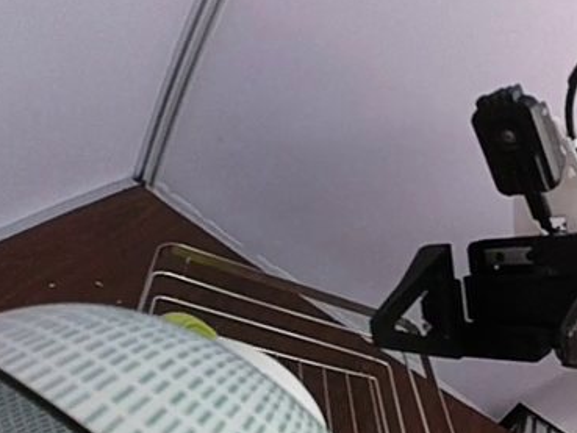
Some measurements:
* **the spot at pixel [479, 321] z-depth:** 283 mm
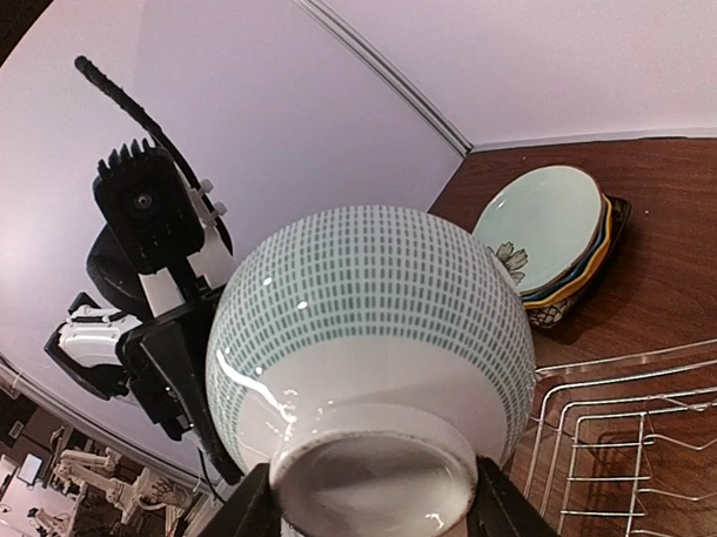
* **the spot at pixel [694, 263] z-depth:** 307 mm
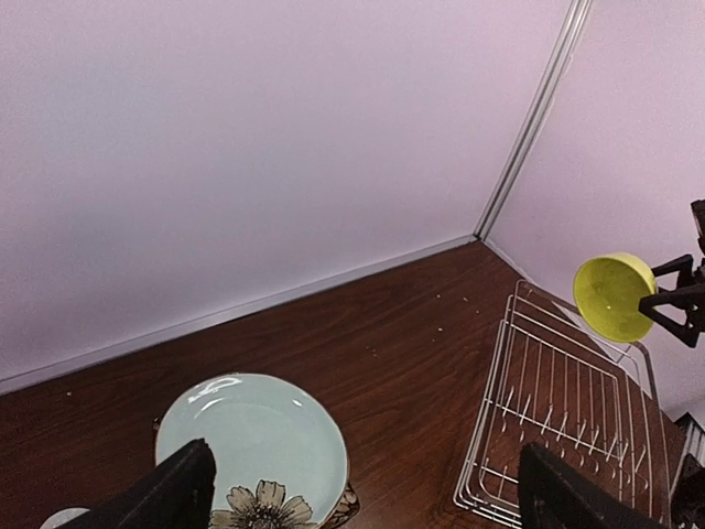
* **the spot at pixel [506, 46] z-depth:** 557 mm
